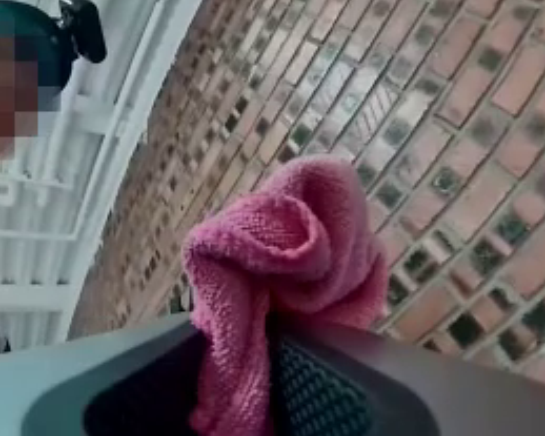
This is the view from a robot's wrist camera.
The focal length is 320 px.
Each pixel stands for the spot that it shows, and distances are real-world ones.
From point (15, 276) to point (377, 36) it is 292 centimeters.
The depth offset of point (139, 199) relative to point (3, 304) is -76 centimeters.
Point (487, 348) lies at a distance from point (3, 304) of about 301 centimeters.
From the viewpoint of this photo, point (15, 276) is 214 centimeters away.
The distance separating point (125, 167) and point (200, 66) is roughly 73 centimeters.
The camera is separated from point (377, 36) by 56 centimeters.
